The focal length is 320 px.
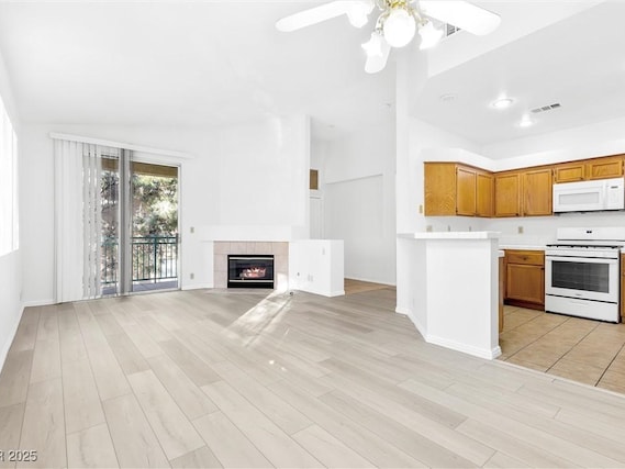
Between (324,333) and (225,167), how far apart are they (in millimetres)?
4126

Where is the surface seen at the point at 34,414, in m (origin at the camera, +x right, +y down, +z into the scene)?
(-1.58, 1.03, 1.91)

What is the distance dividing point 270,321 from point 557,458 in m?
2.83

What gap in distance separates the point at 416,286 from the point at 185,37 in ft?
11.3

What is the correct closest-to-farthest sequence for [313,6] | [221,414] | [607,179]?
[221,414] < [313,6] < [607,179]

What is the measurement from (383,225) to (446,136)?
233cm

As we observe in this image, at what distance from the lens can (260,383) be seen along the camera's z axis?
2.20m

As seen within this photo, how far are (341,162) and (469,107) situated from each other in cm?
374

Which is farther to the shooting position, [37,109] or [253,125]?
[253,125]

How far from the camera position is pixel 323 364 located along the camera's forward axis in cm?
251

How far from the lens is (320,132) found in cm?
690

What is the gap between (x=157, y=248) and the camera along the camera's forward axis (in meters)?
6.32

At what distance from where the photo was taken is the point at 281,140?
19.4 ft

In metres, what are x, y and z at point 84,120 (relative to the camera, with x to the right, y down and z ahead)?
(-3.34, -1.68, 4.89)

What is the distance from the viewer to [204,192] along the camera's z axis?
611cm

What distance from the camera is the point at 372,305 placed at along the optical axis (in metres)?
4.50

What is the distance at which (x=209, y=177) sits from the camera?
6166 millimetres

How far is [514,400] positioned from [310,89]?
4151 millimetres

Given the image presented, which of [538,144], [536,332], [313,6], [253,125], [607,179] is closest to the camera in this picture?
[313,6]

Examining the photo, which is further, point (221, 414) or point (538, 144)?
point (538, 144)

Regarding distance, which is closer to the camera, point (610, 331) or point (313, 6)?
point (313, 6)

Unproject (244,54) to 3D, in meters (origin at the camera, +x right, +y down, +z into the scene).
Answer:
(-0.72, -1.91, 3.45)

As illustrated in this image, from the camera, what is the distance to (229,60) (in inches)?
140
